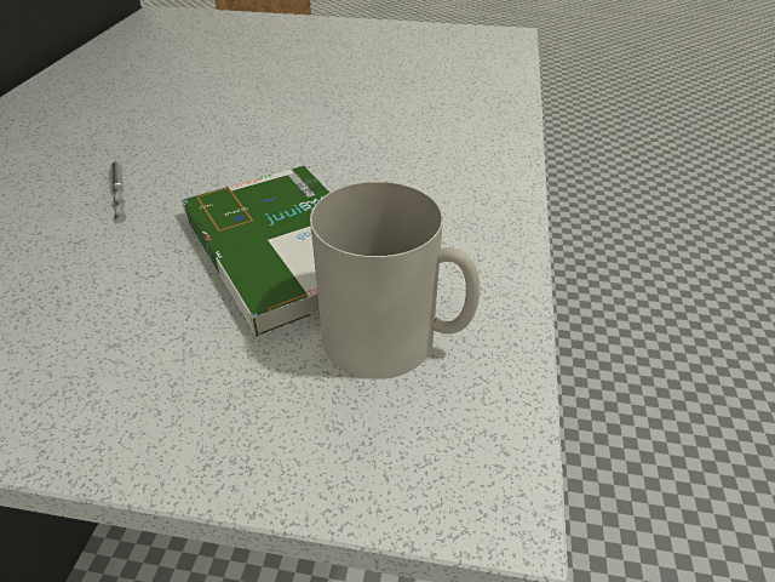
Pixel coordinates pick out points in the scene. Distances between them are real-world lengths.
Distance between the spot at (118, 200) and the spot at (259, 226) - 0.173 m
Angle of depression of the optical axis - 42 degrees
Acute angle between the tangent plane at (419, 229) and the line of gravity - 0 degrees
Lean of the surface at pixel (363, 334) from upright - 0 degrees
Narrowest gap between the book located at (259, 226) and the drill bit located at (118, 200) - 0.057 m
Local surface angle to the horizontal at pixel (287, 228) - 0 degrees
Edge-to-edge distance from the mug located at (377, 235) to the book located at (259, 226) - 0.004 m
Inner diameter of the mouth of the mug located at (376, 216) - 0.088 m
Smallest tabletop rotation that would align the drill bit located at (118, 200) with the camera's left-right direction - 68 degrees
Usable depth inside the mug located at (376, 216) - 0.110 m
